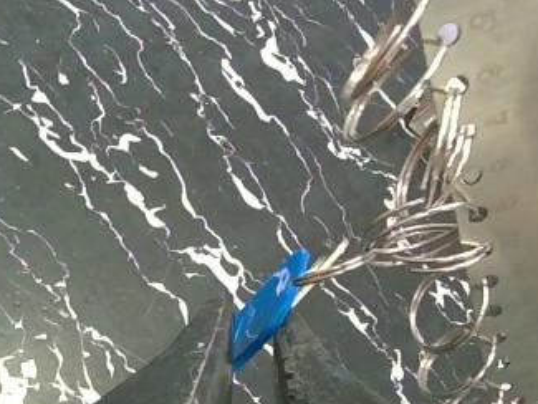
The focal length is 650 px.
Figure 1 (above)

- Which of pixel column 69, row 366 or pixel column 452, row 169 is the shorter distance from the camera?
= pixel column 452, row 169
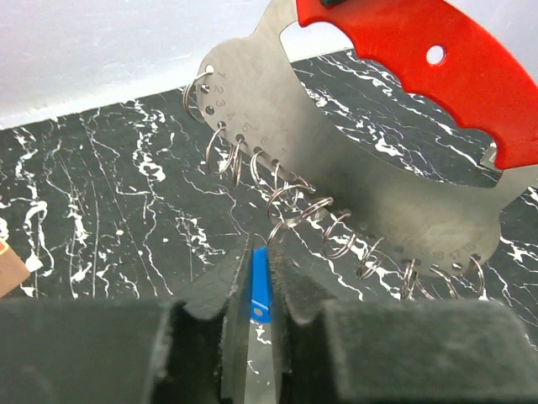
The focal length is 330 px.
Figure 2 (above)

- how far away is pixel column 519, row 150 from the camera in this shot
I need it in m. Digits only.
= 0.120
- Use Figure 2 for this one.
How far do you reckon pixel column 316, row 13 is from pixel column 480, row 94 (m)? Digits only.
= 0.066
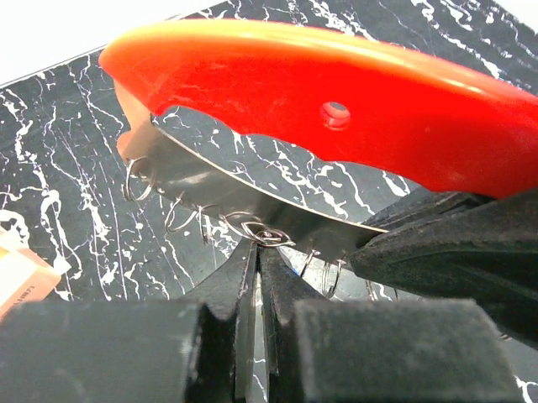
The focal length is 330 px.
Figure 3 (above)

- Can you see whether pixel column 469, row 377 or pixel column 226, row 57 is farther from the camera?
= pixel column 226, row 57
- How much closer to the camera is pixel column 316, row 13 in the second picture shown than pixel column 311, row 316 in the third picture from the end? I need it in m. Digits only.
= 0.250
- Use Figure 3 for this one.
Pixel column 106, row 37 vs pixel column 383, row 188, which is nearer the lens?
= pixel column 383, row 188
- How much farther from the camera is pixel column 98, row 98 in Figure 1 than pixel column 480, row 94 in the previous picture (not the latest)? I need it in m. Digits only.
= 0.246
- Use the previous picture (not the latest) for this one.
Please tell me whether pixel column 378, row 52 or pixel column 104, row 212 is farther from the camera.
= pixel column 104, row 212
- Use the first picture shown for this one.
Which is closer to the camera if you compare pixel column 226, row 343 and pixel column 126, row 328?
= pixel column 226, row 343
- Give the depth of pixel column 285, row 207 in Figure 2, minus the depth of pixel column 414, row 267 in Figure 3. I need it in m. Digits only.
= 0.283
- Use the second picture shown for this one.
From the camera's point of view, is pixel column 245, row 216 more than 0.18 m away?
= Yes
